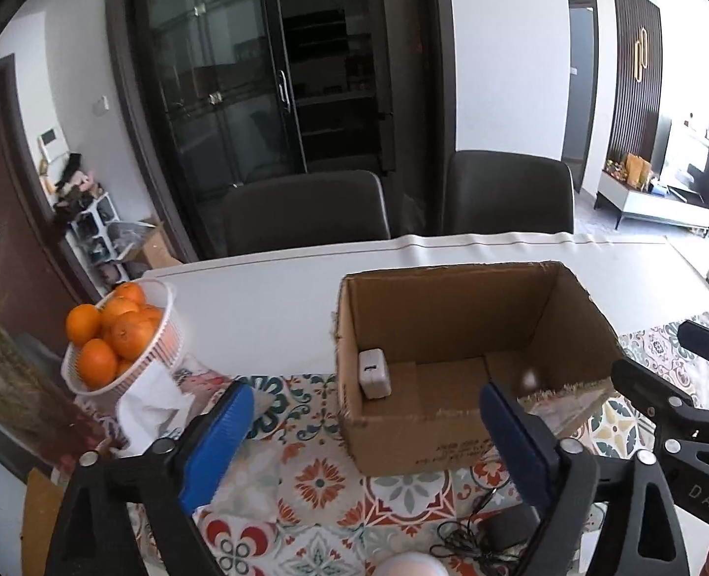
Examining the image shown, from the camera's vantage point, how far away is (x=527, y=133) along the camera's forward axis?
1.149 metres

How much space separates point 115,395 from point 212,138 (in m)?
1.384

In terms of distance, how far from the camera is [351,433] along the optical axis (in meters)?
0.183

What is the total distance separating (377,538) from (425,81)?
1630 millimetres

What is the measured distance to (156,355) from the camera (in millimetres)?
366

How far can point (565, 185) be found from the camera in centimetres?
65.8

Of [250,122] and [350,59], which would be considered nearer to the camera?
[250,122]

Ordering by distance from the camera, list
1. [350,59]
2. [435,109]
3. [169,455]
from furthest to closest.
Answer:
1. [350,59]
2. [435,109]
3. [169,455]

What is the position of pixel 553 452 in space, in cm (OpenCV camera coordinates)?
(5.6, 4.6, 6.2)

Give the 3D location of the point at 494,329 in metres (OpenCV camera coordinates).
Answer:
(0.165, 0.048, 0.328)

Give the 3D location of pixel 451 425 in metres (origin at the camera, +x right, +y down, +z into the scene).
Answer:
(0.063, 0.090, 0.176)

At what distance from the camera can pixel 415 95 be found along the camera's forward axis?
1267mm

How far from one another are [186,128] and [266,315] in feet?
4.441

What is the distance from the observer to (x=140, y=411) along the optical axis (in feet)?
0.742

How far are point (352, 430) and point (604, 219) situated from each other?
9.685 feet

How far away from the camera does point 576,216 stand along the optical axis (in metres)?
2.020

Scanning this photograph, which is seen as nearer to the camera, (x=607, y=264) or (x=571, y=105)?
(x=607, y=264)

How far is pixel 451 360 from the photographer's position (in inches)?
14.31

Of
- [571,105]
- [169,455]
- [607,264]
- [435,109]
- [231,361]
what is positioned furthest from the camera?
[571,105]

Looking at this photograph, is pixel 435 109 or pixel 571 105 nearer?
pixel 435 109

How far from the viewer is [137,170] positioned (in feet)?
4.069

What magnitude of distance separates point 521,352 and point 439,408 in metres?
0.139

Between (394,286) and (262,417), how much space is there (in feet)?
0.758
